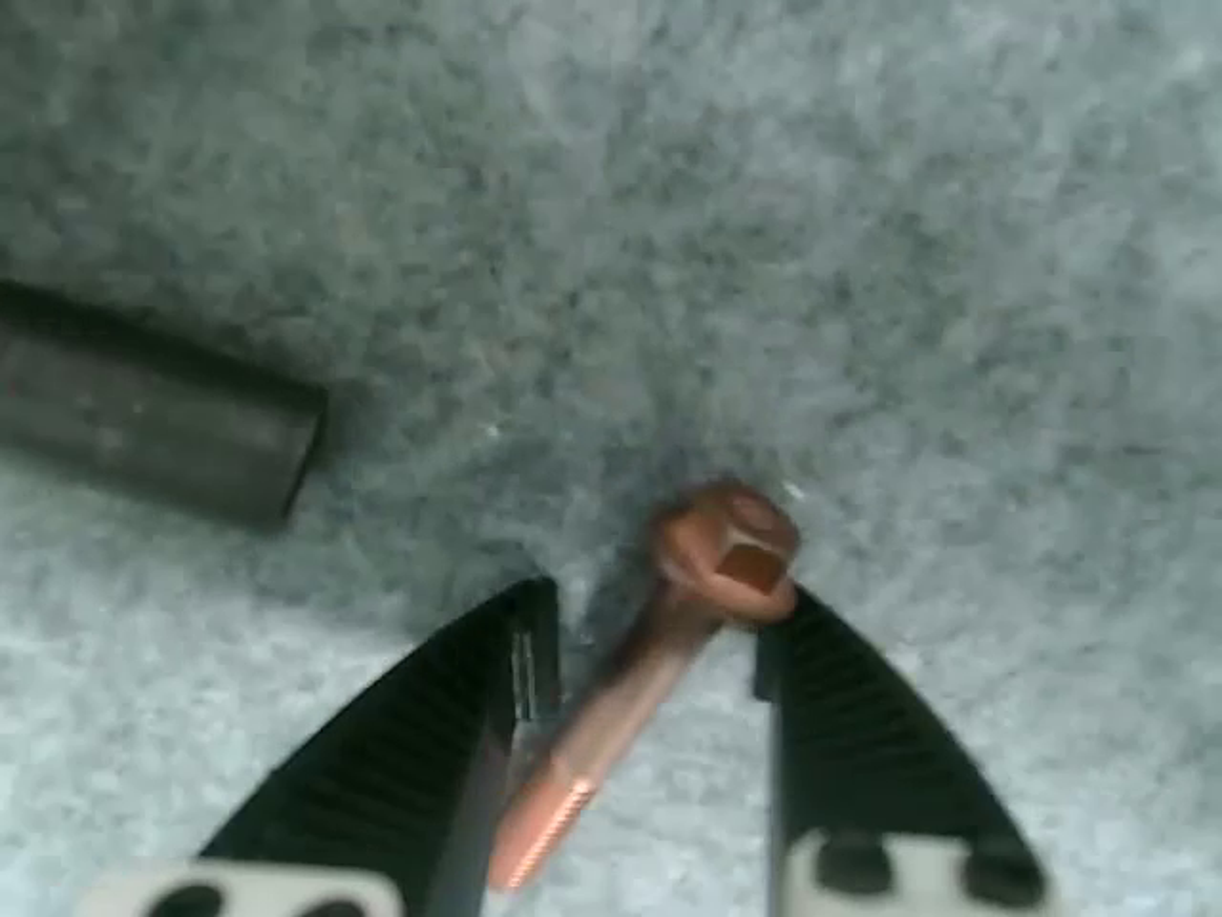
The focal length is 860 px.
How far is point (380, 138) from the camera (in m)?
0.091
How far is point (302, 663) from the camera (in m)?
0.119
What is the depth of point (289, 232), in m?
0.094
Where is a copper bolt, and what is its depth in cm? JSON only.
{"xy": [716, 551], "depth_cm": 10.0}
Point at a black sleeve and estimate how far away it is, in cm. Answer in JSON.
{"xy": [151, 413], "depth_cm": 8.6}
